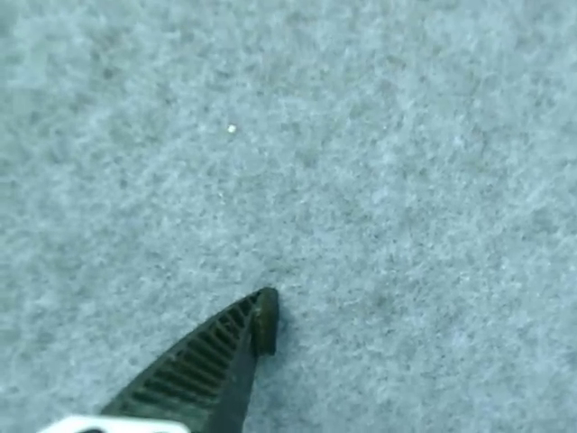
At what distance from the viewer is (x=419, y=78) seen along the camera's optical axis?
0.374ft

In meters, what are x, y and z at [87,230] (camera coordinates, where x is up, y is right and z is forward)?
(-0.004, -0.055, 0.106)

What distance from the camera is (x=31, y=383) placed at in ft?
0.359

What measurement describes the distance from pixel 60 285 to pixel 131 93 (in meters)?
0.053

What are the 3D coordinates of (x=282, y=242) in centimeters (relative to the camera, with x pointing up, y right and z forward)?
(-0.7, -0.5, 11.4)

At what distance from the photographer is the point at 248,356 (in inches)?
3.88

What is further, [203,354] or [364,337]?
[364,337]

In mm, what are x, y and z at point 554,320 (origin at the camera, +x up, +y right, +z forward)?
(-34, 83, 132)

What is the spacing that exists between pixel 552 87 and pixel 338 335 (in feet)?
0.317

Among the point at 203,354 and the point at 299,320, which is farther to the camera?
the point at 299,320

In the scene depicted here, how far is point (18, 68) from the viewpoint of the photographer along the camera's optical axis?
0.099 m

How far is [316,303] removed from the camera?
0.387 feet

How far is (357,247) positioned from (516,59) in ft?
0.233

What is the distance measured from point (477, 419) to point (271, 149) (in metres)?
0.108

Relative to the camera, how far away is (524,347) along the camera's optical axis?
0.131m

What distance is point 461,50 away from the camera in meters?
0.115

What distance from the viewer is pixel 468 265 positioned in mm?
124

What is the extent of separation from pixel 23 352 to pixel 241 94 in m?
0.089

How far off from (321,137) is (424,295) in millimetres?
57

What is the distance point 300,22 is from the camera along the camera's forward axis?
4.21 inches
